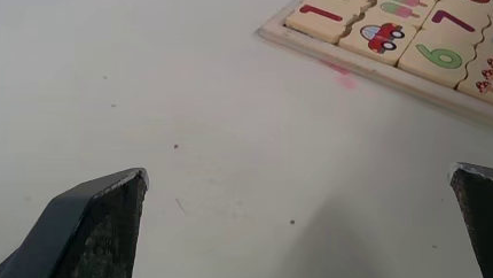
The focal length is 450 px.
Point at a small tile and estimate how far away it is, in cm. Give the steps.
Pixel: (432, 59)
Opposite edges: (408, 47), (465, 68)
Size in the image = sqrt((465 - 408)^2 + (68 - 47)^2) = 61 px
True size ≈ 2.7 cm
Depth = focal length * true size / size in the image = 450 * 2.7 / 61 = 19.9 cm
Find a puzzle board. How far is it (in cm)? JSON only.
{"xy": [453, 18], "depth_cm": 23.3}
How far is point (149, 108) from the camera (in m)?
0.17
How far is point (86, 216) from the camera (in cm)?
6.9
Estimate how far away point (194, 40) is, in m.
0.21
